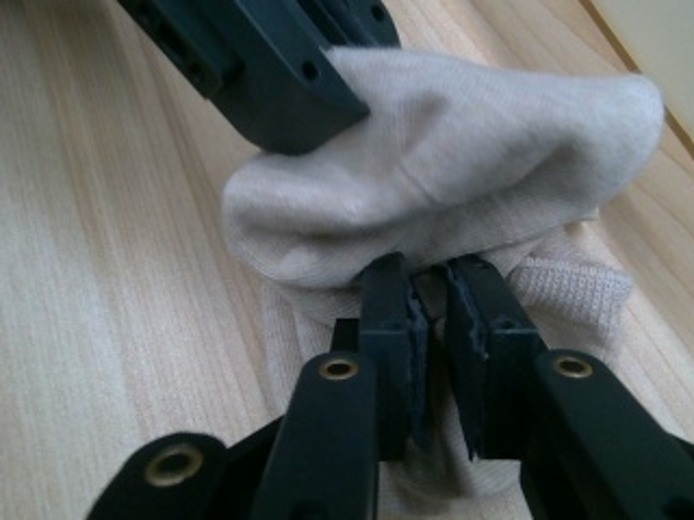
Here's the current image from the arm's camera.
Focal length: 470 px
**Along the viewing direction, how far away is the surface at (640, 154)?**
Around 2.9 inches

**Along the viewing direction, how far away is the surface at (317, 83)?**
Around 2.6 inches

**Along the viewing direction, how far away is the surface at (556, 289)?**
Around 3.6 inches

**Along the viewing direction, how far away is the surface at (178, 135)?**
Around 5.3 inches

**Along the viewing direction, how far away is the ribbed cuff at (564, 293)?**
Around 3.6 inches

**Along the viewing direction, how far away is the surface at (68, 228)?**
Around 4.9 inches

